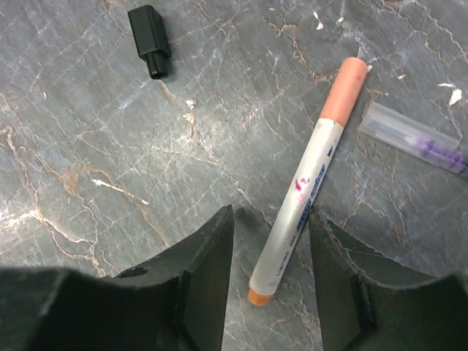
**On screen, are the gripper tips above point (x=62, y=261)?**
Yes.

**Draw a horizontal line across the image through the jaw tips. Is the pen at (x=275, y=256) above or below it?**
The pen at (x=275, y=256) appears below the jaw tips in the image.

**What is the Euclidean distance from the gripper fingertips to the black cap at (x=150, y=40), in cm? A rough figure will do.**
10 cm, roughly.

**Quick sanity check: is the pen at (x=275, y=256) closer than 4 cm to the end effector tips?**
Yes.

